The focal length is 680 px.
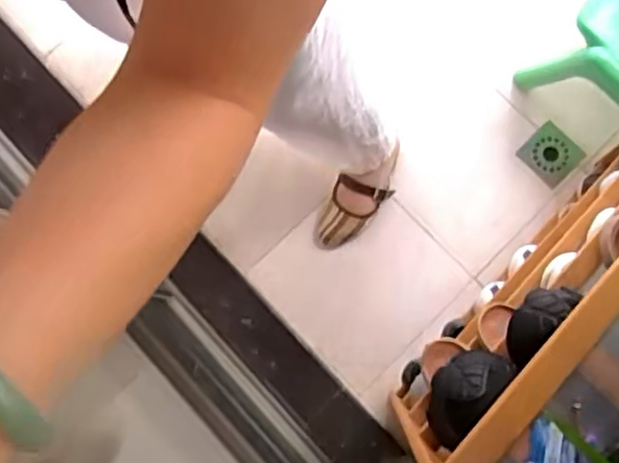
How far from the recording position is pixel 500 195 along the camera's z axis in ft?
4.10

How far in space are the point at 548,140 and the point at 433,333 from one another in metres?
0.43

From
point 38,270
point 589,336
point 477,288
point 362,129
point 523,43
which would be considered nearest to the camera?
point 38,270

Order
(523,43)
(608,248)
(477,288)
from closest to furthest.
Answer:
(608,248), (477,288), (523,43)

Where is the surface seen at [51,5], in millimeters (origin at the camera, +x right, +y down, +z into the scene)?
(-502, -446, 1343)

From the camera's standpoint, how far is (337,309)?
4.055 ft

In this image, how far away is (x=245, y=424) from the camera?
1.21 metres

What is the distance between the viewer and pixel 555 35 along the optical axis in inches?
51.63

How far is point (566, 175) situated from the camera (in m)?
1.23

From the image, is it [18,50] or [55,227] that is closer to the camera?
[55,227]

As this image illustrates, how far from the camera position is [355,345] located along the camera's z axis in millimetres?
1222

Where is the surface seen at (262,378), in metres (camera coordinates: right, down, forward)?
(-0.076, 0.248, 1.203)

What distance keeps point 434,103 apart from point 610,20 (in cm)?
39.4

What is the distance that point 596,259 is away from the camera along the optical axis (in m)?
0.61

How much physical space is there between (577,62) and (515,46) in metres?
0.30

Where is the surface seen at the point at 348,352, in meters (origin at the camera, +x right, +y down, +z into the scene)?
(0.072, 0.212, 1.220)

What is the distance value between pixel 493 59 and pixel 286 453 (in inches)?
33.30

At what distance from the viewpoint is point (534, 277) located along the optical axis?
0.80 m

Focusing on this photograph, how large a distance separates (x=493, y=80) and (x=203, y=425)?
0.85 m

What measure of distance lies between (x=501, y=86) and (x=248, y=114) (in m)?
1.10

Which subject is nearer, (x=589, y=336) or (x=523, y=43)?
(x=589, y=336)

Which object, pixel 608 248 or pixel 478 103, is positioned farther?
pixel 478 103

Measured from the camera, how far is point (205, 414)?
1224mm
